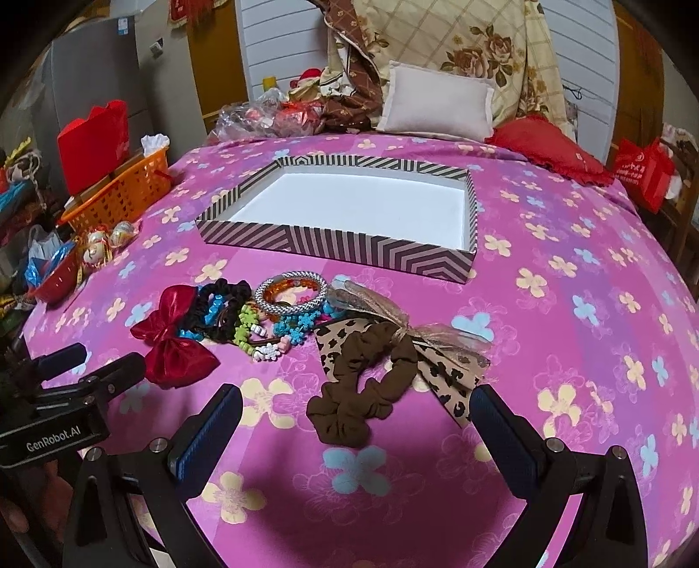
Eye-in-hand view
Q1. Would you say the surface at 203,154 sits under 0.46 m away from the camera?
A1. nope

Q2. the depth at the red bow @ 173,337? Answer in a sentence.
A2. Seen from the camera, the red bow @ 173,337 lies at a depth of 0.200 m.

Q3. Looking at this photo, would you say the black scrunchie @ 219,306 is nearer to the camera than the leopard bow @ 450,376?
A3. nope

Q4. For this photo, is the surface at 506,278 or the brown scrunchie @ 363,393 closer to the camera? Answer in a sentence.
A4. Of the surface at 506,278 and the brown scrunchie @ 363,393, the shallower in depth is the brown scrunchie @ 363,393.

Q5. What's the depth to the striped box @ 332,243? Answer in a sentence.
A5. The depth of the striped box @ 332,243 is 0.250 m.

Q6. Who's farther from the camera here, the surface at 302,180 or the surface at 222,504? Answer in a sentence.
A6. Of the surface at 302,180 and the surface at 222,504, the one with the larger depth is the surface at 302,180.

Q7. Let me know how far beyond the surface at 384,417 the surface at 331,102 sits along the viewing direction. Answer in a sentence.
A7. From the camera, the surface at 331,102 is more distant than the surface at 384,417 by 0.609 m.

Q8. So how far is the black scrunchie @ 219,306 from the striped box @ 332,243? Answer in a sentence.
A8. The vector from the black scrunchie @ 219,306 to the striped box @ 332,243 has a length of 0.123 m.

